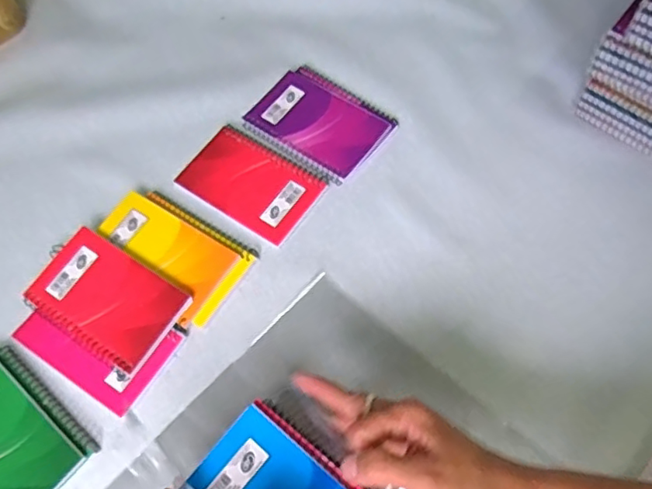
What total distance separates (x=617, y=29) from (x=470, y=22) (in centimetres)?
19.4

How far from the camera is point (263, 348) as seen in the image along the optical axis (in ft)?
1.60

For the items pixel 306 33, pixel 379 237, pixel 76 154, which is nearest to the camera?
pixel 379 237

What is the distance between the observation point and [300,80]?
0.60 m

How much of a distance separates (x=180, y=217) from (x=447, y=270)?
25.1 centimetres

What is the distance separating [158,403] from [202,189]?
204mm

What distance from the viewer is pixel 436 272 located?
0.51 m

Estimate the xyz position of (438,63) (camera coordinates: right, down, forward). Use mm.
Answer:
(122, -195, 618)

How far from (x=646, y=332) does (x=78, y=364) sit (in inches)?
18.78

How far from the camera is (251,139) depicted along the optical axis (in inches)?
22.85

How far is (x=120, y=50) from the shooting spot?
2.122 feet

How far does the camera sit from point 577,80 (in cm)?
59.2

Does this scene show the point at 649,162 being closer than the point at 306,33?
Yes

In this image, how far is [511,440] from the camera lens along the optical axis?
0.44m

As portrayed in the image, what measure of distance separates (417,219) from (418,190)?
0.108 ft

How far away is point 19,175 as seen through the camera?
57.8 cm

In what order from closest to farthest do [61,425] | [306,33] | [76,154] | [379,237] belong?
[61,425], [379,237], [76,154], [306,33]

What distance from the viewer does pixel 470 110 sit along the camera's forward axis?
1.928ft

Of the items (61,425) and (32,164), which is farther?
(32,164)

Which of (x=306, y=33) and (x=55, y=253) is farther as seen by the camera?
(x=306, y=33)

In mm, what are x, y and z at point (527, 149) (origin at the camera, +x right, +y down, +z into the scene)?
(197, -93, 560)

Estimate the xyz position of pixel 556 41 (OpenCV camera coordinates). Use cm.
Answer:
(25.1, -22.2, 62.7)

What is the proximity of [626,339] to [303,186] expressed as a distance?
0.32 m
